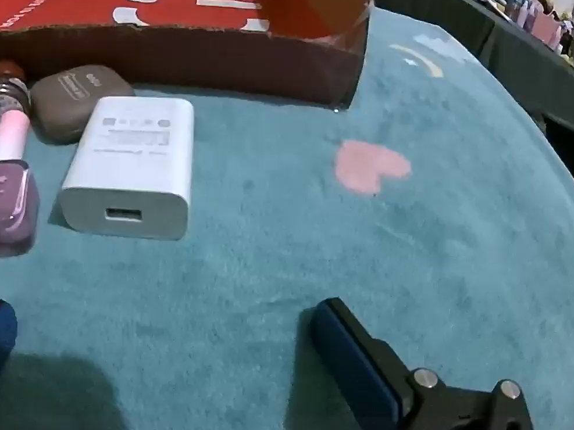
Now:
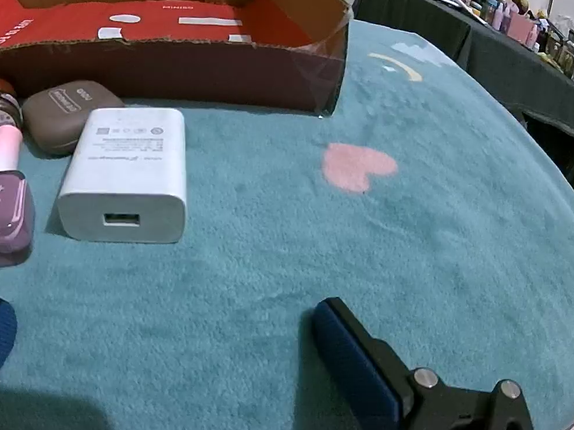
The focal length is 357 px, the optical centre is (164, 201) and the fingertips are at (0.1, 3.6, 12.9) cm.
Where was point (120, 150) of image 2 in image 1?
[125, 143]
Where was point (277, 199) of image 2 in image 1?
[285, 198]
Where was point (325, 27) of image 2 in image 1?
[345, 19]
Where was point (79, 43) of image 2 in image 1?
[91, 28]
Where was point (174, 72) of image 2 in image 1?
[187, 60]
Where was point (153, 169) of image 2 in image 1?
[158, 165]
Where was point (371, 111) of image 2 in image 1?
[389, 107]
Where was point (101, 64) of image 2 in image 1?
[112, 49]
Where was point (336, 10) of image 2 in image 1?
[357, 2]
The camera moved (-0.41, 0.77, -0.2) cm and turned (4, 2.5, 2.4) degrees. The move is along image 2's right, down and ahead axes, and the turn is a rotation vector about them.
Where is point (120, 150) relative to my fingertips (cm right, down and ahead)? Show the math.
Same point in image 1: (125, 143)
Lens distortion: small
Without the rotation = (125, 143) rotated by (-4, -2.5, -2.4) degrees = (108, 170)
Parallax in y = 170 − 150 = 20 px
Pixels from centre = 170 − 201 = -31 px
Depth = (focal length × move down − pixels from centre × move ahead) ÷ parallax = (357 × 0.77 − (-31) × (-0.2)) ÷ 20 = (274.89 − 6.2) ÷ 20 = 268.69 ÷ 20 = 13.4 cm
Right of the camera = (x − centre x) × depth ÷ focal length = (120 − 164) × 13.4 ÷ 357 = -1.7 cm
Down from the camera = (y − centre y) × depth ÷ focal length = (150 − 201) × 13.4 ÷ 357 = -1.9 cm
Offset = (right, down, depth) − fingertips = (-1.7, -1.9, 13.4) − (0.1, 3.6, 12.9) = (-1.8, -5.5, 0.5) cm
Would closing now pinch that exact spot? no
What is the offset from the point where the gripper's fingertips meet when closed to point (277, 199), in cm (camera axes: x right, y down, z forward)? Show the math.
Same point in image 1: (285, 198)
Lens distortion: small
Without the rotation = (285, 198) rotated by (-4, -2.5, -2.4) degrees = (268, 218)
Parallax in y = 218 − 199 = 19 px
Pixels from centre = 218 − 201 = 17 px
Depth = (focal length × move down − pixels from centre × move ahead) ÷ parallax = (357 × 0.77 − 17 × (-0.2)) ÷ 19 = (274.89 − (-3.4)) ÷ 19 = 278.29 ÷ 19 = 14.6 cm
Right of the camera ≈ 4.8 cm
Down from the camera ≈ -0.1 cm
Offset = (right, down, depth) − fingertips = (4.8, -0.1, 14.6) − (0.1, 3.6, 12.9) = (4.7, -3.7, 1.7) cm
Would closing now pinch that exact spot? no
